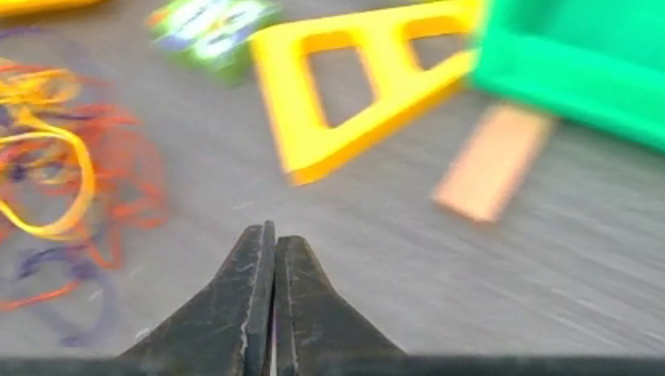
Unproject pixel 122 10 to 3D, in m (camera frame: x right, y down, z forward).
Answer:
(-0.136, -0.115, 0.436)

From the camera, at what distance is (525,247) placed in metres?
0.306

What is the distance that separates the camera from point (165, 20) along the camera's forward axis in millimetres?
396

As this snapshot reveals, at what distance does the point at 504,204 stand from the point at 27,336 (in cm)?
23.8

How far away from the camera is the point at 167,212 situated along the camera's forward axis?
353mm

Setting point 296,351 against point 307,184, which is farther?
point 307,184

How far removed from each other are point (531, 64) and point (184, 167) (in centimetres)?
18.1

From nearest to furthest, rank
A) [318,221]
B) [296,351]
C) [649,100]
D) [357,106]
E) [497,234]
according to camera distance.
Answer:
[296,351] < [649,100] < [497,234] < [318,221] < [357,106]

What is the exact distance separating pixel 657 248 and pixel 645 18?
0.400 feet

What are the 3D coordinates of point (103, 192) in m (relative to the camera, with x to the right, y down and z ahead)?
(-0.125, 0.003, 0.367)

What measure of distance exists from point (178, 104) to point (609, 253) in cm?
23.4

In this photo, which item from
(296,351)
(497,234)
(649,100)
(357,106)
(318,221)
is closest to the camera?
(296,351)

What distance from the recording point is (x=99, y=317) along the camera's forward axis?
0.331m

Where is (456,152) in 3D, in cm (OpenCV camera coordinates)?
(5.9, -1.7, 33.6)

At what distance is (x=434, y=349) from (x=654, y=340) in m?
0.085

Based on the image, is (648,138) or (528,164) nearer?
(648,138)

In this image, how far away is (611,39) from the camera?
13.56 inches

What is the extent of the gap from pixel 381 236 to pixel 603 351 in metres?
0.103

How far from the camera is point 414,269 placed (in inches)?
12.25

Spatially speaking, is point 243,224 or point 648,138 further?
point 243,224

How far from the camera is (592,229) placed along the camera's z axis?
304mm

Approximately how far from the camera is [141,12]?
1.413 feet

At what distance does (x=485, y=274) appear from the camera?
30.4cm
